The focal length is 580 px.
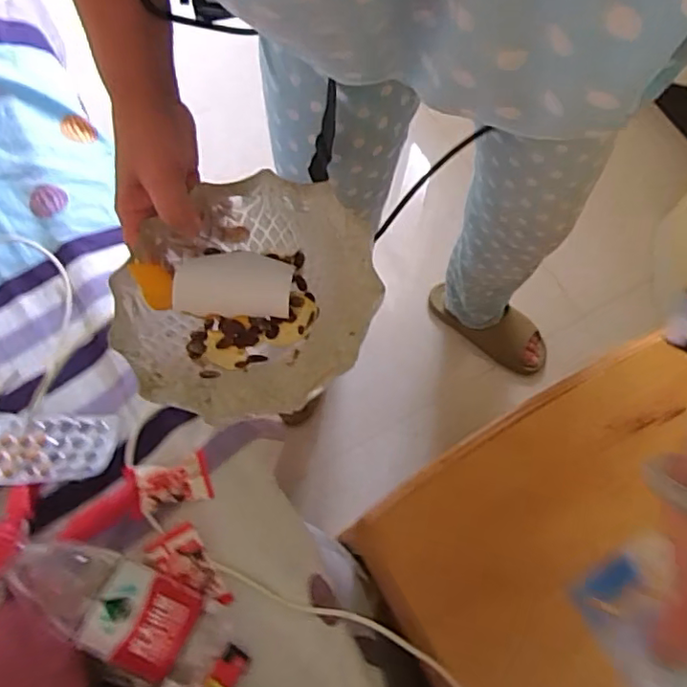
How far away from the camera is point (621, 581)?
0.304m

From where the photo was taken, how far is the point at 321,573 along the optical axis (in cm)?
46.9

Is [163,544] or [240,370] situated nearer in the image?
[240,370]

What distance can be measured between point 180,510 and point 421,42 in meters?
0.371

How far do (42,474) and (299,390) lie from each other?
0.800ft

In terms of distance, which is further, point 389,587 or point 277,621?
point 389,587

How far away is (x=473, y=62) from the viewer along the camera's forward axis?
0.247 meters

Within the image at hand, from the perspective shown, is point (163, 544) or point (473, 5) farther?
point (163, 544)

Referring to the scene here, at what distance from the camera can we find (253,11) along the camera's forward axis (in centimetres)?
23.1

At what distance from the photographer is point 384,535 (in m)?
0.518

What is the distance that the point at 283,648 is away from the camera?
420mm

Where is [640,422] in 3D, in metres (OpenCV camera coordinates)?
(0.280, 0.074, 0.550)

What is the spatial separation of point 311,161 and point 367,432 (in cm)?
57.5

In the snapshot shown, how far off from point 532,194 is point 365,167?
183 millimetres

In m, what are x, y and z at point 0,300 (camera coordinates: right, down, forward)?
(-0.311, -0.039, 0.529)

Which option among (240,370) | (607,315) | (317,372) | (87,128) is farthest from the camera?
(607,315)

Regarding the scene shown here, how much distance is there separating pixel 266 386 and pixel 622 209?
1.099 metres

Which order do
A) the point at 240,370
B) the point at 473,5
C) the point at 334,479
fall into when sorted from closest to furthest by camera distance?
the point at 473,5 → the point at 240,370 → the point at 334,479

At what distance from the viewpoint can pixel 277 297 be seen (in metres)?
0.381

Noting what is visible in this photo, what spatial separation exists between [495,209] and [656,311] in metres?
0.665

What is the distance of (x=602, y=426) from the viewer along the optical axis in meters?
0.549

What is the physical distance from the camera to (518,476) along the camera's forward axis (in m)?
0.527

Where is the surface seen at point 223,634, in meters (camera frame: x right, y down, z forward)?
(-0.086, 0.209, 0.419)
